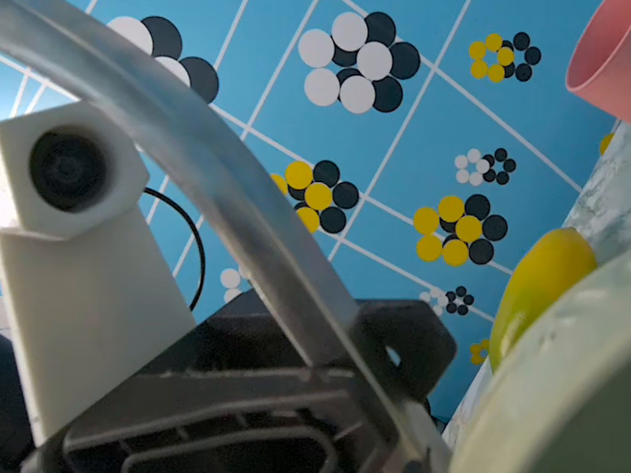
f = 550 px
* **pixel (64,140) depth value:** 17.2 cm.
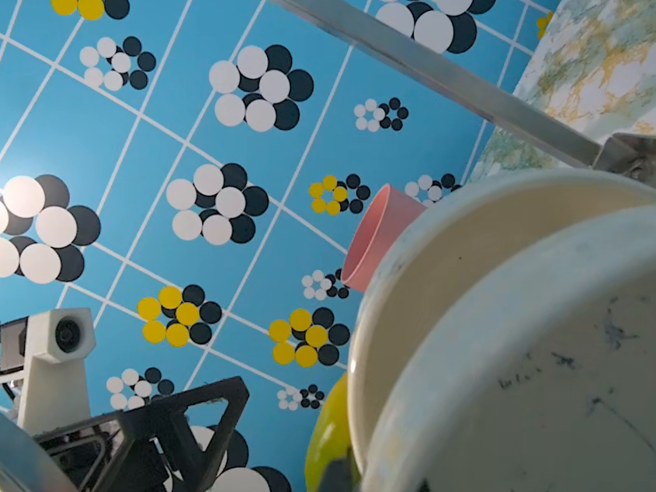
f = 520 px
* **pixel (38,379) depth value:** 35.2 cm.
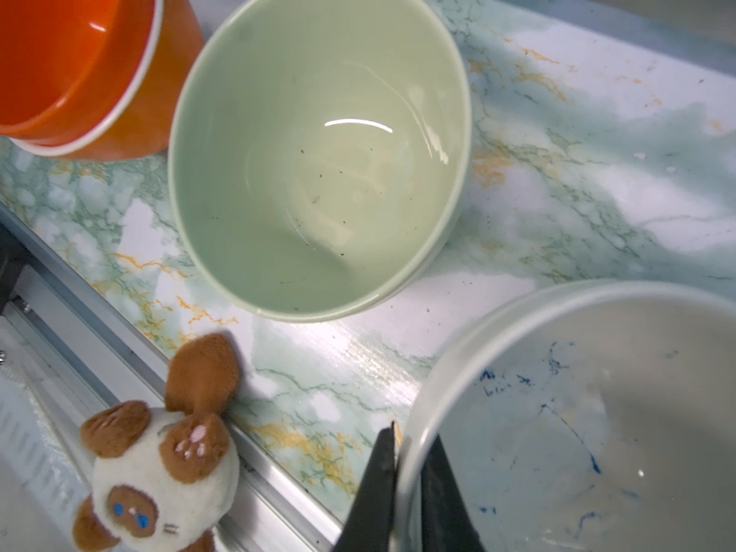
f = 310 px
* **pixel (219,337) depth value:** 18.6 cm.
